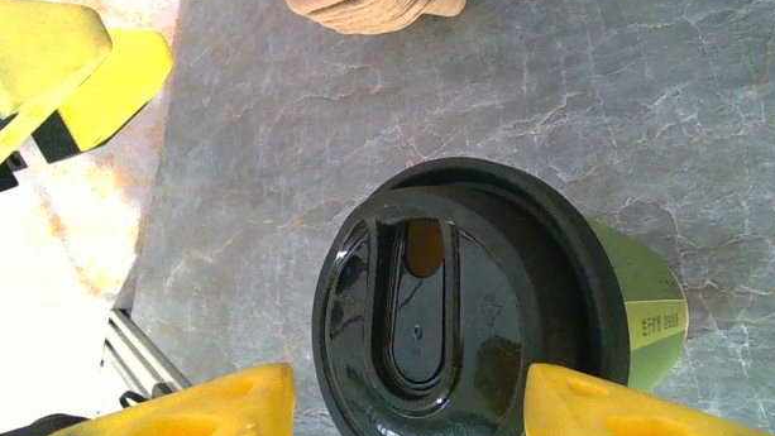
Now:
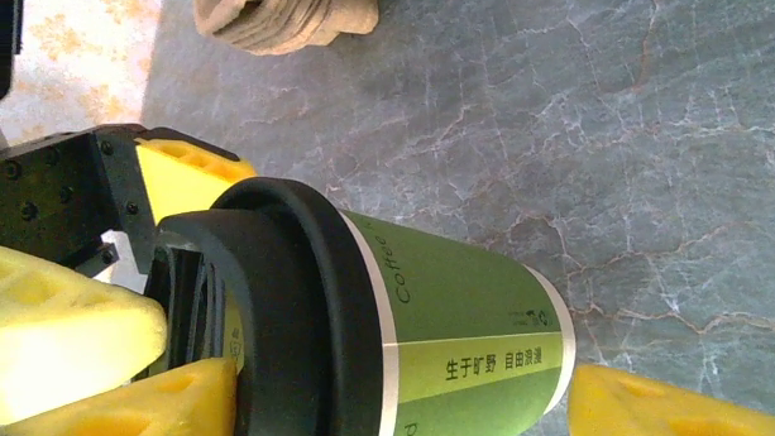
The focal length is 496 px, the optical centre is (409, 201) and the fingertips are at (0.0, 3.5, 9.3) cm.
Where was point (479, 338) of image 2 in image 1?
[651, 301]
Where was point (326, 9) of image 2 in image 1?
out of view
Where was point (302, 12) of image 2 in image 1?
out of view
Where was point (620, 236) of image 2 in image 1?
[737, 221]
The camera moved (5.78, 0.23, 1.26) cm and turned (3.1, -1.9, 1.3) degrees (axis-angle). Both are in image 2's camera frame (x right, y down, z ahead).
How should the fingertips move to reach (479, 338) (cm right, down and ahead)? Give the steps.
Same point in image 1: (651, 301)
Lens distortion: small
With the camera's turn undone = (651, 301) rotated by (-3.1, 1.9, -1.3) degrees = (677, 325)
Shift in x = 677 − 479 = 198 px
Pixels from centre = 677 − 409 = 268 px
Depth = (focal length × move right − pixels from centre × move ahead) ÷ shift = (496 × 5.78 − 268 × 1.26) ÷ 198 = (2866.88 − 337.68) ÷ 198 = 2529.2 ÷ 198 = 12.8 cm
Right of the camera = (x − centre x) × depth ÷ focal length = (479 − 409) × 12.8 ÷ 496 = 1.8 cm
Down from the camera = (y − centre y) × depth ÷ focal length = (338 − 201) × 12.8 ÷ 496 = 3.5 cm
From the fingertips = (right, down, depth) − fingertips = (1.8, 3.5, 12.8) − (0.0, 3.5, 9.3) = (1.8, 0.0, 3.5) cm
Is that point where the fingertips would close? no
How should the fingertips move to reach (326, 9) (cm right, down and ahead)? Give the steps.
Same point in image 1: out of view, so can't triangulate
Depth by eye ≈ 24.0 cm
Right of the camera = (x − centre x) × depth ÷ focal length = (326 − 409) × 24.0 ÷ 496 = -4.0 cm
Down from the camera = (y − centre y) × depth ÷ focal length = (9 − 201) × 24.0 ÷ 496 = -9.3 cm
From the fingertips = (right, down, depth) − fingertips = (-4.0, -9.3, 24.0) − (0.0, 3.5, 9.3) = (-4.0, -12.8, 14.7) cm
Is that point where the fingertips would close? no
